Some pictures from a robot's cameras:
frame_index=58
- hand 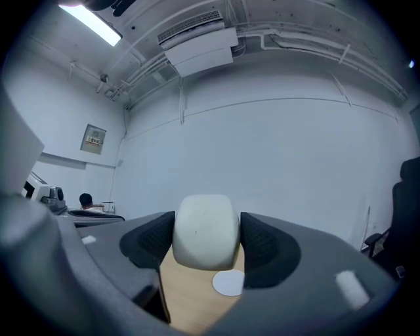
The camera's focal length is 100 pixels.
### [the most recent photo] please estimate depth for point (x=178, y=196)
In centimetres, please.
around 107.0 cm

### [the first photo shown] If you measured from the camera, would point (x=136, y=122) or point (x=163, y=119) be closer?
point (x=163, y=119)

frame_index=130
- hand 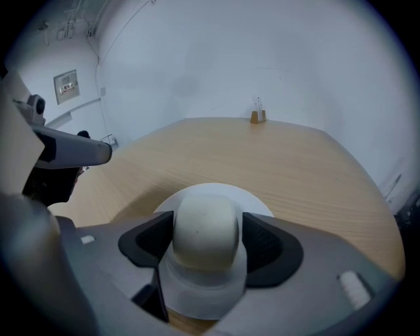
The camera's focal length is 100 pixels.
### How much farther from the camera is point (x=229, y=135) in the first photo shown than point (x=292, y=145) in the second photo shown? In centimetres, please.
74.6 cm

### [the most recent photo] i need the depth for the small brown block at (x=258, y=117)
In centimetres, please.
around 40.4 cm

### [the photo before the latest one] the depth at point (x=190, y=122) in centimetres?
around 118.0 cm

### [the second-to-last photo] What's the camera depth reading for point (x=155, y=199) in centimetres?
around 118.5 cm

